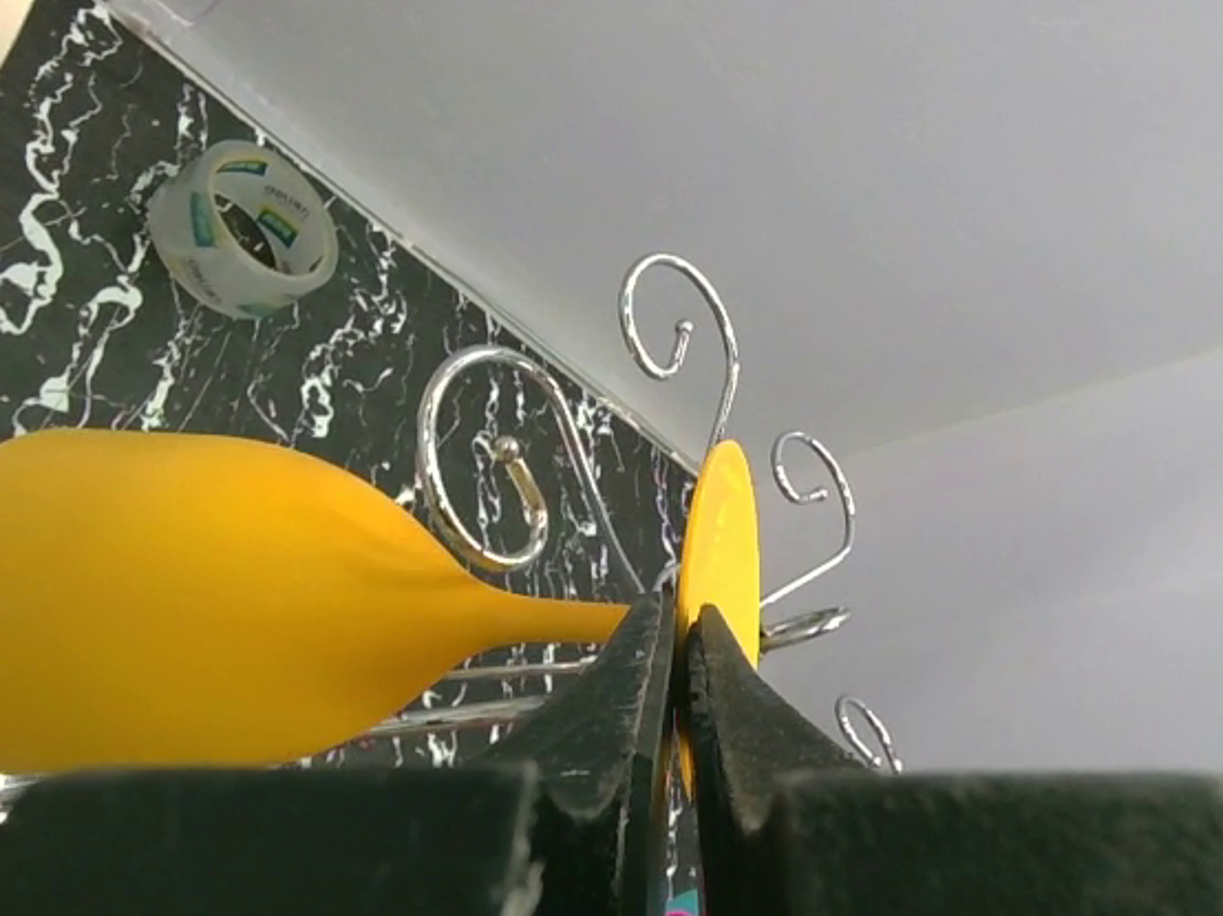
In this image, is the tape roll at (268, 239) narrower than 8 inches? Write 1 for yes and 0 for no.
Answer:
1
